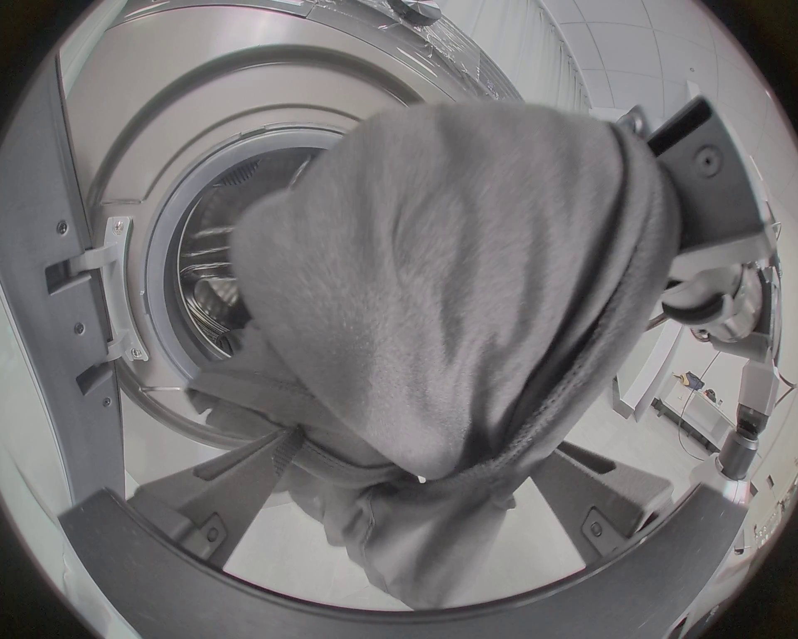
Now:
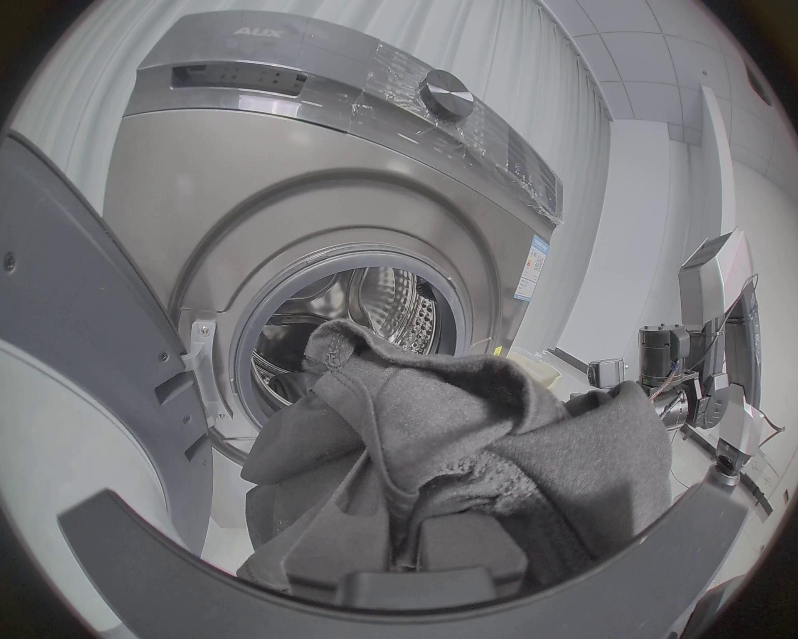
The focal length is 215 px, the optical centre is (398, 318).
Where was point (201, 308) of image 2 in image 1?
[120, 200]
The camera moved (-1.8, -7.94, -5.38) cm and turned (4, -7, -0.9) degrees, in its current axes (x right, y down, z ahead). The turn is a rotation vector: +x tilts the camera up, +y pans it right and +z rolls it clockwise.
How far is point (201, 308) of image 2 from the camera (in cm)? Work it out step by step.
Same point in image 1: (120, 200)
Lens distortion: too large to triangulate
Depth by eye ≈ 15.8 cm
